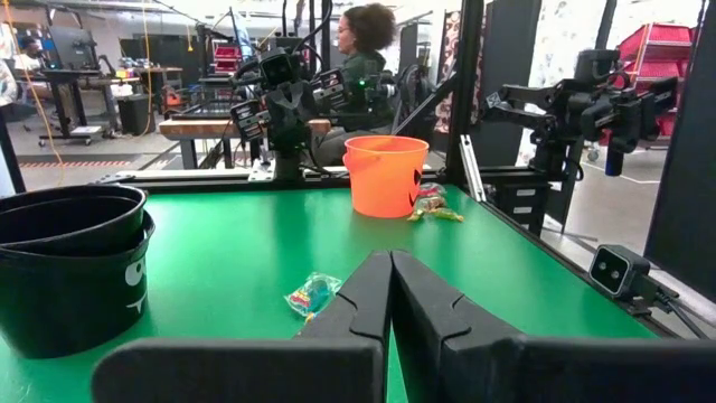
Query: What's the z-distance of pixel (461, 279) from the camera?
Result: 43.2 cm
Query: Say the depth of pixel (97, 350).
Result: 31.5 cm
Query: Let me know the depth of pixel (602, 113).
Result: 69.3 cm
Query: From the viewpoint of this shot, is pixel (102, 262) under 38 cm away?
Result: yes
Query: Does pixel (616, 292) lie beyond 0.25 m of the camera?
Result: yes
